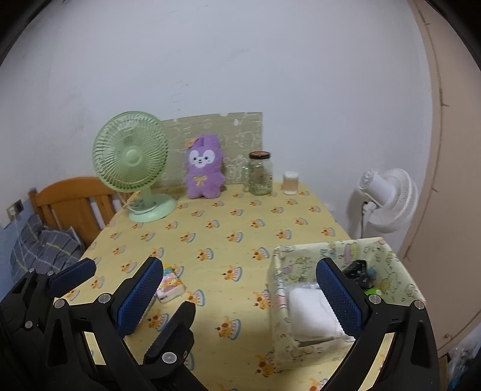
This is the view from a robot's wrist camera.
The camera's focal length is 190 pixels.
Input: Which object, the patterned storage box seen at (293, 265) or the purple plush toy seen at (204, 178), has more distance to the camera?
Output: The purple plush toy, it's more distant.
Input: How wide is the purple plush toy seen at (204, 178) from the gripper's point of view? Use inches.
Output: I'd estimate 4.7 in.
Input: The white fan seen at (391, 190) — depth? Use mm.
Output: The camera is 554 mm from the white fan seen at (391, 190).
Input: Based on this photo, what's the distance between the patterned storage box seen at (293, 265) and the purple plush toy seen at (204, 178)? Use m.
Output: ~0.431 m
